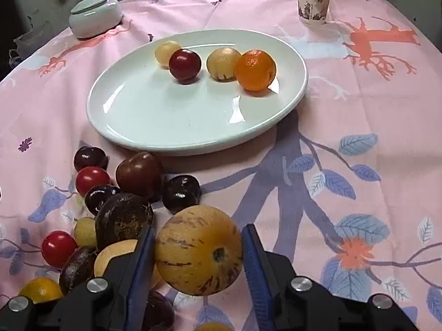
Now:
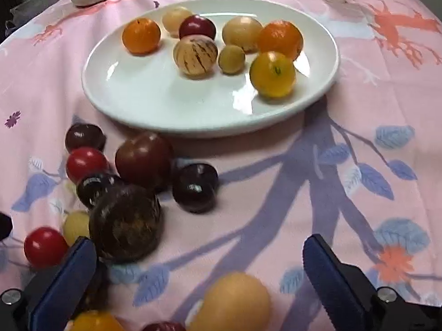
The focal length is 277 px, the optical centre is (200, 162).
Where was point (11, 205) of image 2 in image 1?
[28, 217]
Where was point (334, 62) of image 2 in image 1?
[302, 83]
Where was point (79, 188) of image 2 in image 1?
[86, 199]
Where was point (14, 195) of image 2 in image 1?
[30, 209]
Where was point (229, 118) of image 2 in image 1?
[210, 137]
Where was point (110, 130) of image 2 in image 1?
[112, 152]
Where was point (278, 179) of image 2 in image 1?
[251, 187]
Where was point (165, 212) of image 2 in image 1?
[157, 217]
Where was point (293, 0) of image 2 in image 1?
[275, 26]
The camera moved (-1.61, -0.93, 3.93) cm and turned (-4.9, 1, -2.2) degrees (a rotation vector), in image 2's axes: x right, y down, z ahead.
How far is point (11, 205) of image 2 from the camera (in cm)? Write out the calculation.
Same point in image 1: (28, 217)
Lens distortion: too large to triangulate
Estimated depth ≈ 19.7 cm
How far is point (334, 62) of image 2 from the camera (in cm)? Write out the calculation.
Same point in image 1: (302, 83)
Lens distortion: too large to triangulate
Estimated depth ≈ 20.8 cm
